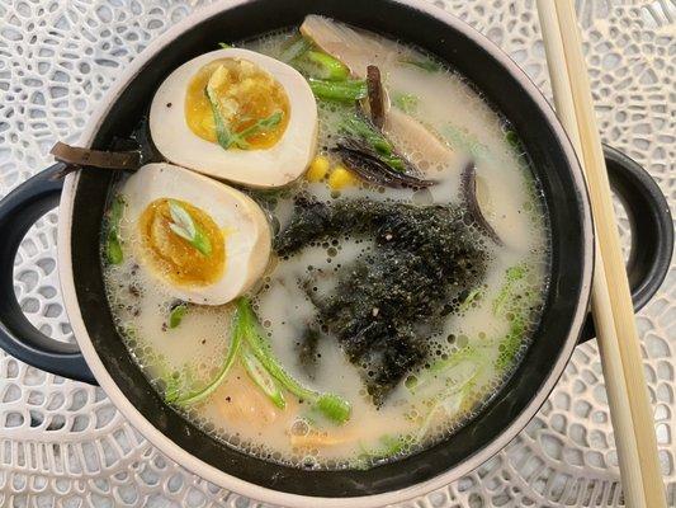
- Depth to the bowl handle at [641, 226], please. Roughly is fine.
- 36 cm
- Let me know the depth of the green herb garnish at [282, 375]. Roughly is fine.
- 37 cm
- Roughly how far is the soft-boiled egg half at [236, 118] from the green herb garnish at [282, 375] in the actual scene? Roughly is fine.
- 8 cm
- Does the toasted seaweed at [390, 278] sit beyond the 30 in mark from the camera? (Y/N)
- N
